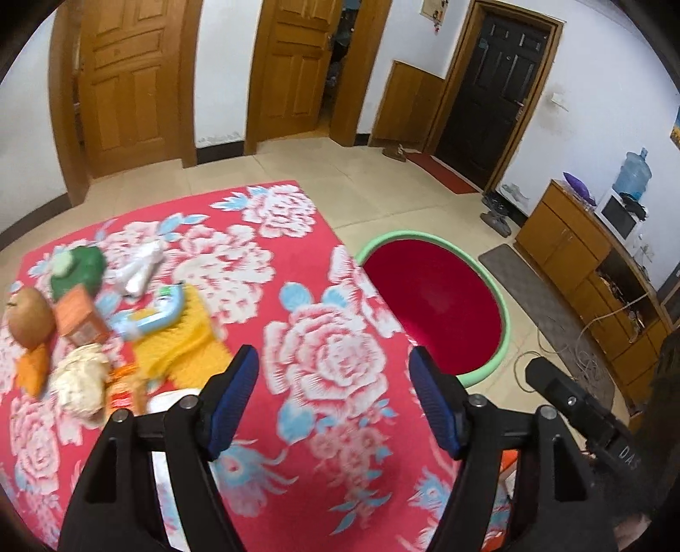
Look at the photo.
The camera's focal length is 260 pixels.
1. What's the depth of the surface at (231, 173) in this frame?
I'd estimate 1476 millimeters.
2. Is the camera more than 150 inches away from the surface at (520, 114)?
nope
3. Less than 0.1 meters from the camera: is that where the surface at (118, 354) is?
nope
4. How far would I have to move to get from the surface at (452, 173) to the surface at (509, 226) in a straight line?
Best guess: 840 millimeters.
